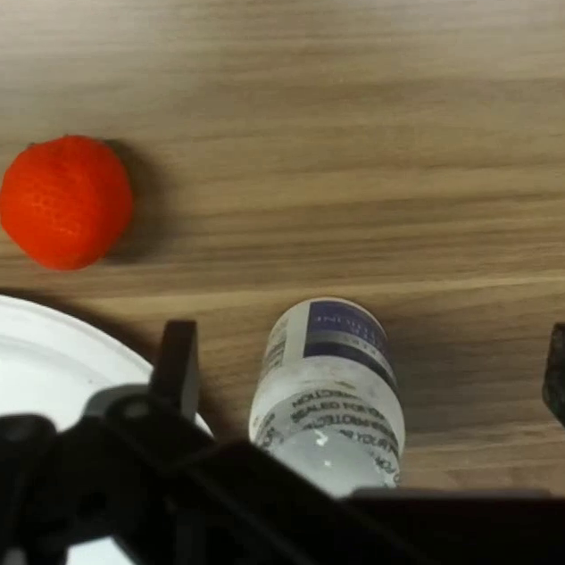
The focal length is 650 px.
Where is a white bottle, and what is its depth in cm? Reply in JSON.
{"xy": [325, 421], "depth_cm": 17.1}
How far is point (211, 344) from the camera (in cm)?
26.2
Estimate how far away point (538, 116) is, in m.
0.225
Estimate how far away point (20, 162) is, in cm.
21.5
